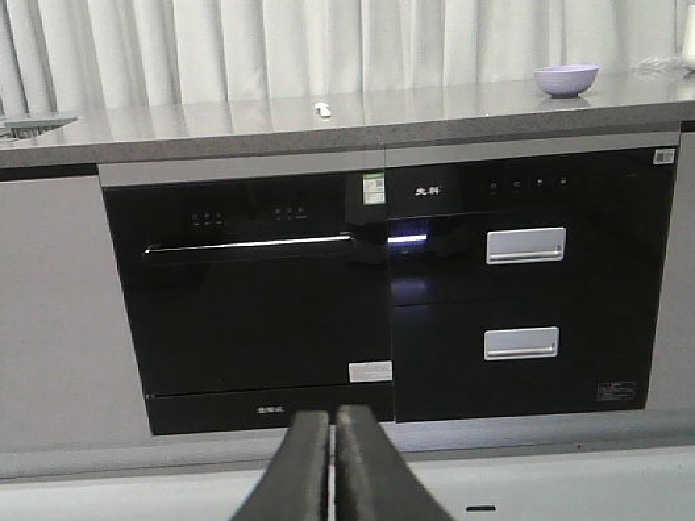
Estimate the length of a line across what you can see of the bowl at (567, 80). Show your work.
True size ≈ 11.3 cm
Opposite edges: (536, 80), (592, 80)
Size in the image = 592 - 536 = 56 px
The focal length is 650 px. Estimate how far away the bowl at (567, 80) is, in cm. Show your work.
Distance from the camera = focal length · true size / size in the image = 650 · 11.3 / 56 = 131.2 cm
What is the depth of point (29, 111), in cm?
191.6
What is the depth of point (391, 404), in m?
1.544
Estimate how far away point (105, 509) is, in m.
1.495
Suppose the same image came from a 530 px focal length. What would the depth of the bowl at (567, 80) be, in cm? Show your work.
Distance from the camera = focal length · true size / size in the image = 530 · 11.3 / 56 = 106.9 cm
